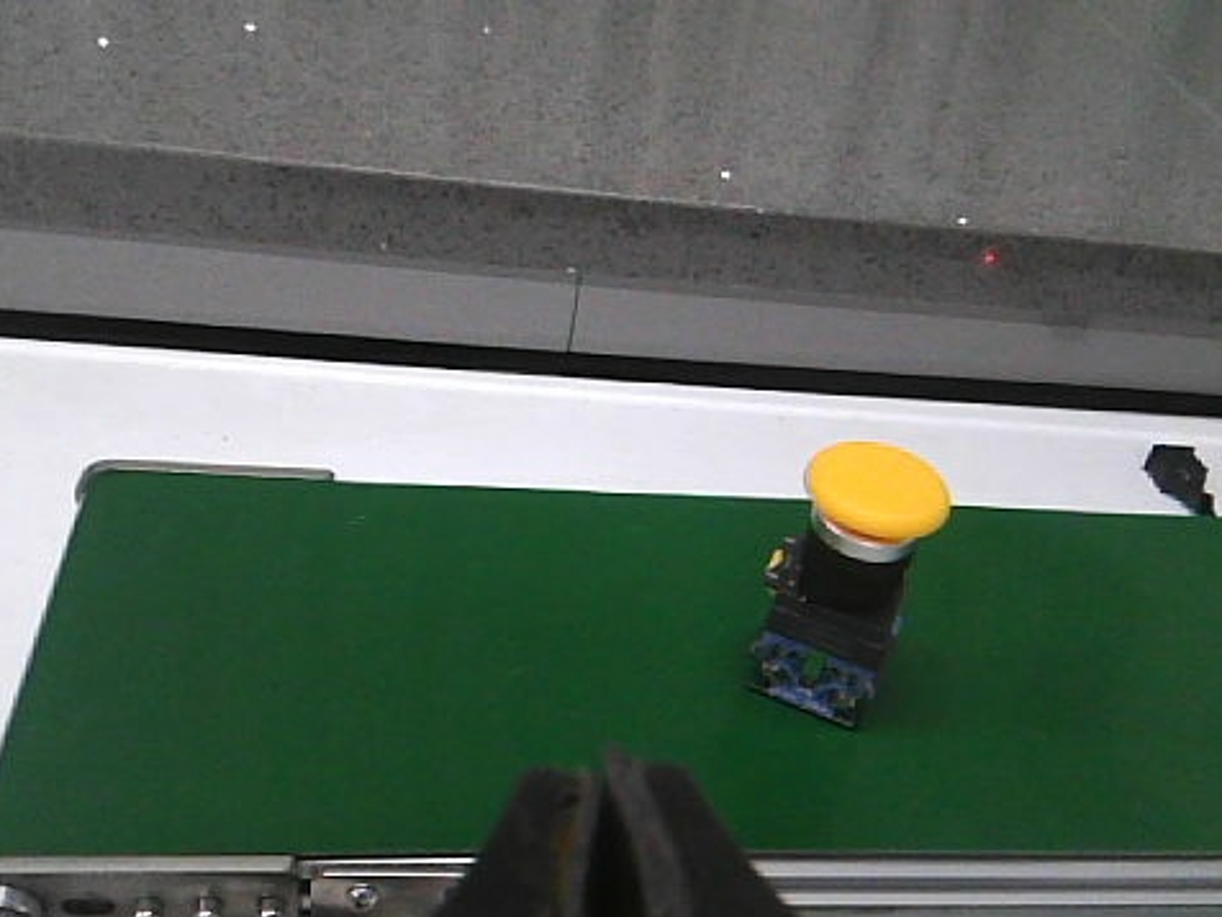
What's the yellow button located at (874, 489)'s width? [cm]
about 3.6 cm

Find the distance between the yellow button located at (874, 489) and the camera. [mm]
about 325 mm

